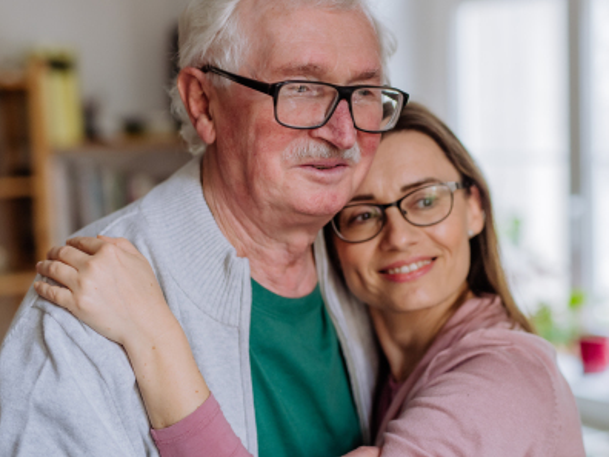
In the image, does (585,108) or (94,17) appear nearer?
(585,108)

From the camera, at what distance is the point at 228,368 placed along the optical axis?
47.1 inches

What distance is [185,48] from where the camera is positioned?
1.32 metres

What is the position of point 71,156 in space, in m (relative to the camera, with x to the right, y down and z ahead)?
(-1.17, -0.36, 3.73)

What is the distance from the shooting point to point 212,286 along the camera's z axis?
3.96 ft

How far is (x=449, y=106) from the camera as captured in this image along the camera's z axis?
3642mm

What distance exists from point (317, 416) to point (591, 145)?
2169mm

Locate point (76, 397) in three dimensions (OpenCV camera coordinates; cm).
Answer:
(-30, 22, 98)

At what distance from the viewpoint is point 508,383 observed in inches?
47.2

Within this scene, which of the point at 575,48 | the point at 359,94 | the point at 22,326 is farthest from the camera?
the point at 575,48

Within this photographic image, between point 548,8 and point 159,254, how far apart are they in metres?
2.55

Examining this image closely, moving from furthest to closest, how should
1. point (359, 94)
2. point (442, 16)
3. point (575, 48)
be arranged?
1. point (442, 16)
2. point (575, 48)
3. point (359, 94)

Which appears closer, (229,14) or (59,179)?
(229,14)

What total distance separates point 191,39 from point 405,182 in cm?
47

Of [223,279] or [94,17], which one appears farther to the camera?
[94,17]

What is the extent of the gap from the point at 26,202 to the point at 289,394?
2595mm

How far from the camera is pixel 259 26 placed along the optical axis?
119 centimetres

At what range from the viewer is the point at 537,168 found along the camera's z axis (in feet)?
10.8

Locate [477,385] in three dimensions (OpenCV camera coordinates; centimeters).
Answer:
(28, 26, 119)

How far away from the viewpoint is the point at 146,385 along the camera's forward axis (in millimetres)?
1038

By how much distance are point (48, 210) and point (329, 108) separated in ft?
7.79

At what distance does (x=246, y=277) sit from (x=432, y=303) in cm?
39

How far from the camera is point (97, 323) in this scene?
1.01m
